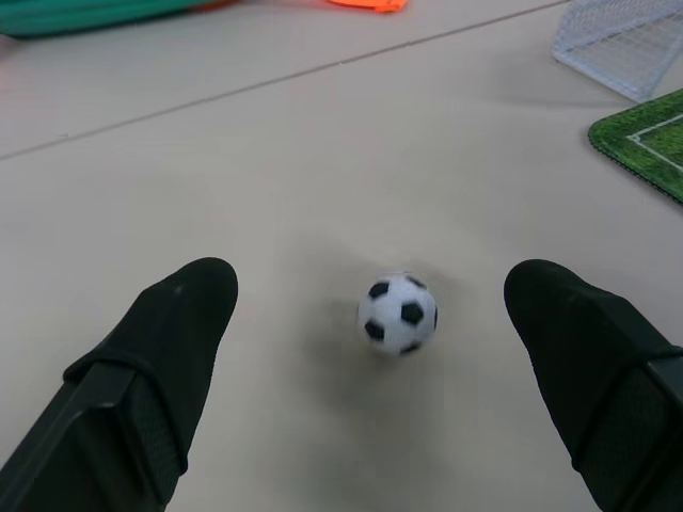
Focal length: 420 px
State how much farther from the camera the surface at (565,74) is than the surface at (536,291). Use cm.
13.1 centimetres.
Does the surface at (316,277) appear closer to the camera than the surface at (524,294) in this picture?
No.
What distance separates the surface at (310,372) from the camera? Use cm.
11.9 centimetres.
